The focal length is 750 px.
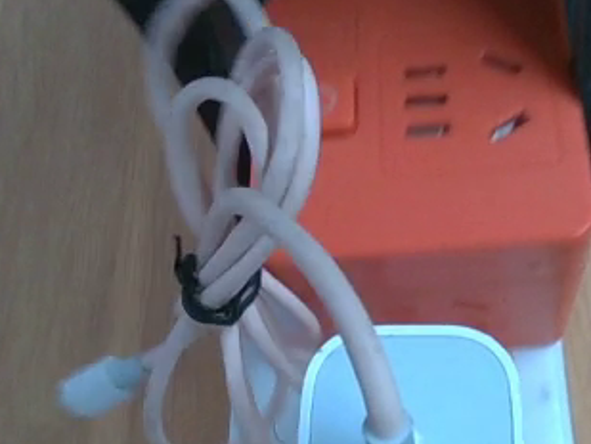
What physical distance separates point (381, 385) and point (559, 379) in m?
0.10

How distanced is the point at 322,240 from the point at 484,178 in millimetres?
29

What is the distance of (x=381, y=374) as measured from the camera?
75 millimetres

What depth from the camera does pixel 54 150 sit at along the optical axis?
0.26 meters

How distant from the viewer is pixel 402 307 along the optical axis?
139mm

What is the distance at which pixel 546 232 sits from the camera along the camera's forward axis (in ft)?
0.38

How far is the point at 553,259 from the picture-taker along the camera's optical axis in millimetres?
121

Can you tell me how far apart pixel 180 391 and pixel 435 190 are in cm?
11.7

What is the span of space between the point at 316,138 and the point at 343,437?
0.130 ft

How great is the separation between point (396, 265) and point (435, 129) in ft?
0.08

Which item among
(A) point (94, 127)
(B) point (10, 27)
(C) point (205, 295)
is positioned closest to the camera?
(C) point (205, 295)

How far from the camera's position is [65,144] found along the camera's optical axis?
0.26 meters

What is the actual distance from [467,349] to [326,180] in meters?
0.05

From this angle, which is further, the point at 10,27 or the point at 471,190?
the point at 10,27

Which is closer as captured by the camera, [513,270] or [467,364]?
[467,364]

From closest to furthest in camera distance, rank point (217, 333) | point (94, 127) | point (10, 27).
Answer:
point (217, 333) → point (94, 127) → point (10, 27)

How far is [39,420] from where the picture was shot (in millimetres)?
218

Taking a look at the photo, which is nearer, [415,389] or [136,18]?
[415,389]

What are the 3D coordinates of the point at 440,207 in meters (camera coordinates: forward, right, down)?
(0.122, 0.024, -0.002)

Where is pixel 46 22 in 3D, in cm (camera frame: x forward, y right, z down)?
(28.8, -8.9, -7.2)

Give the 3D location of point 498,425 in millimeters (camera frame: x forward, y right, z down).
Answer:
(87, 24, 24)

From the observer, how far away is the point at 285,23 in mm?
146

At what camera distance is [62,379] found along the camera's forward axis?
22.2cm
